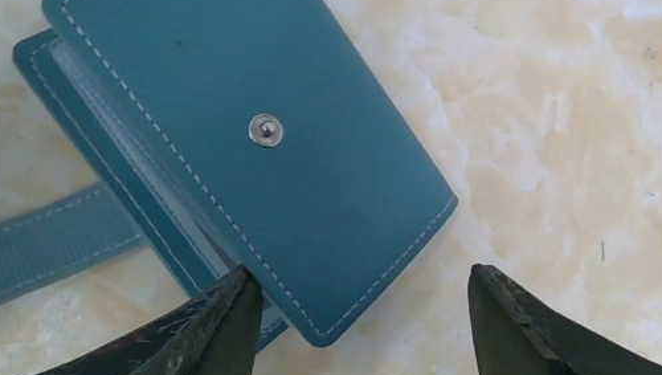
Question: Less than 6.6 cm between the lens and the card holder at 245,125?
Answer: no

